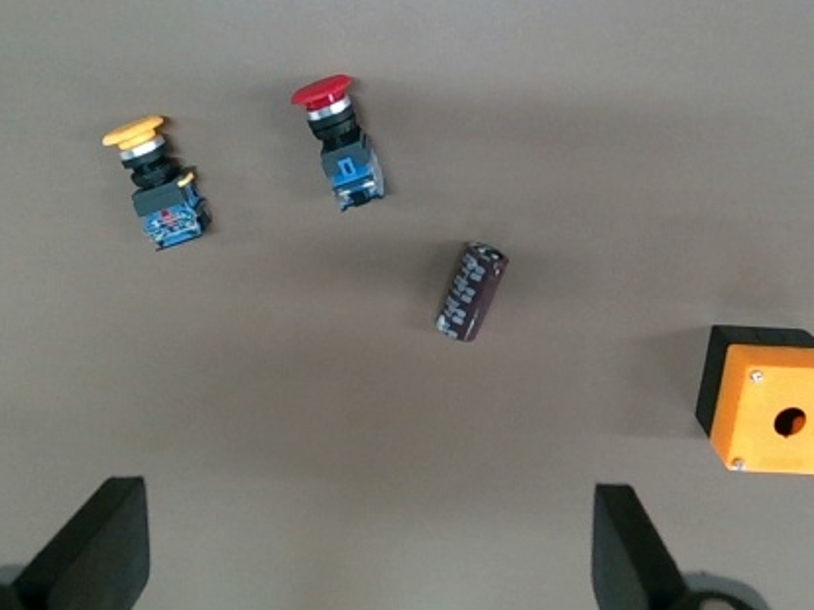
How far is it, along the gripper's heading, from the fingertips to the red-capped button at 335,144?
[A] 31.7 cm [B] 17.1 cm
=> A
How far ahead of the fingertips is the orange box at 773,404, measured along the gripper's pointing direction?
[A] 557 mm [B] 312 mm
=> B
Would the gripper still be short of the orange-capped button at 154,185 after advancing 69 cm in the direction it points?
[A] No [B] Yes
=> A
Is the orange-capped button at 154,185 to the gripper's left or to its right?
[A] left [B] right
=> A
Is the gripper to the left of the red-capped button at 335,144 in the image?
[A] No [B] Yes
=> A
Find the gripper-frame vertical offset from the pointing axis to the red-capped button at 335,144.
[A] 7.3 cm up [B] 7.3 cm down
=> A
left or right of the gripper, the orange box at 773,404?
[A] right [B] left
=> A
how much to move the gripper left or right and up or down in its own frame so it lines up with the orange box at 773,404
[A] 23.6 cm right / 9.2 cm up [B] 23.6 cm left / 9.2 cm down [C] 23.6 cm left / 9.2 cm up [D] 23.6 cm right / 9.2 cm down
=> D
